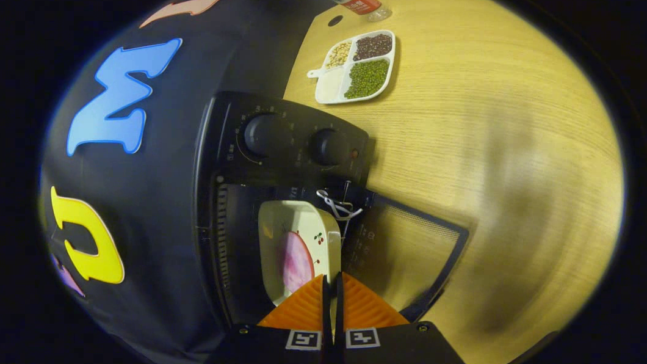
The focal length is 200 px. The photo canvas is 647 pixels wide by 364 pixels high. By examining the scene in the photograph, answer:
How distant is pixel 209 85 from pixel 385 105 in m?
0.380

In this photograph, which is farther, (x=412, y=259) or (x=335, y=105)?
(x=335, y=105)

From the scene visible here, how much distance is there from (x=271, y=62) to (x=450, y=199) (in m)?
0.510

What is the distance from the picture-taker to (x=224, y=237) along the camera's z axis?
0.155 m

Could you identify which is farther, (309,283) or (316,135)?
(316,135)

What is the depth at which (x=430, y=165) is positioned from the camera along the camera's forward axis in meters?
0.182

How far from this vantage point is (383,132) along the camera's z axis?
0.752ft

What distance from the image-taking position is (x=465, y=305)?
0.410 ft

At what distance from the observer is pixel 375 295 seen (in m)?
0.098

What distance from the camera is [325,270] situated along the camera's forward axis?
0.139m

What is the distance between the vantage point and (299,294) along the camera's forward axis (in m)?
0.103

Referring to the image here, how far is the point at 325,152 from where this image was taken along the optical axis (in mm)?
174

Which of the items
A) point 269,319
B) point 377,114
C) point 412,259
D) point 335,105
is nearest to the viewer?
point 269,319

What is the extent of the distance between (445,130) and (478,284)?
0.185 metres

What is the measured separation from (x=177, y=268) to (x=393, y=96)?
63.7cm

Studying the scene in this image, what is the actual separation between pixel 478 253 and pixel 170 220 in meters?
0.557

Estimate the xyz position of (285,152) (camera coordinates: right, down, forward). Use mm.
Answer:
(-32, -29, 162)

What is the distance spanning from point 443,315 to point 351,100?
33.4 cm

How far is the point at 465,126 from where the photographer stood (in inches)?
5.89

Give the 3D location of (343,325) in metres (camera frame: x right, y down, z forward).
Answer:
(0.009, 0.078, 0.070)

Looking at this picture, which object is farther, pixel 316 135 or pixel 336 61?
pixel 336 61

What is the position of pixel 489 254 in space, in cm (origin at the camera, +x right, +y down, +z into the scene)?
(15.9, 7.4, 12.2)

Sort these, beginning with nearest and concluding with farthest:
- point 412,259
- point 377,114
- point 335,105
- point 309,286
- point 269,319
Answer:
1. point 269,319
2. point 309,286
3. point 412,259
4. point 377,114
5. point 335,105
